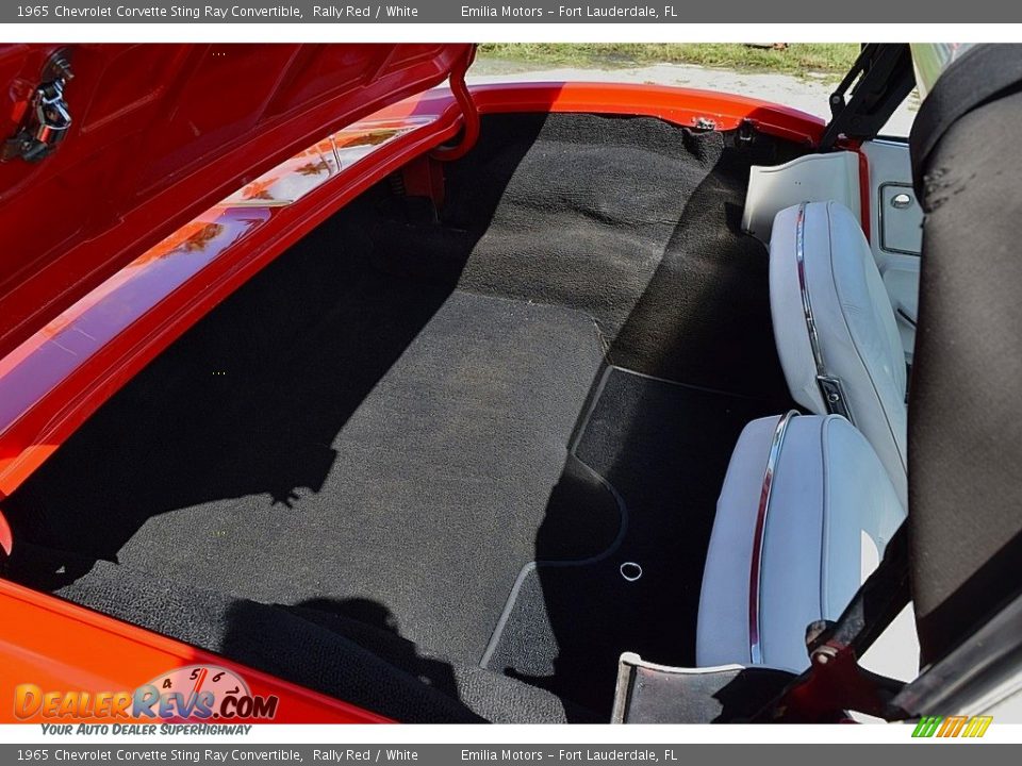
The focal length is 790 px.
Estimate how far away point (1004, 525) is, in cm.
70.0
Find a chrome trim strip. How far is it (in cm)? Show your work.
Pixel: (761, 539)
Edge pixels: (753, 663), (780, 416)
Apparent size = sqrt((780 - 753)**2 + (663 - 416)**2) = 248 px
Physical size ~ 40.0 cm
Depth = focal length * physical size / apparent size = 790 * 40.0 / 248 = 127.4 cm
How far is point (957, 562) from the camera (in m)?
0.727
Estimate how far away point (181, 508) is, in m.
1.663
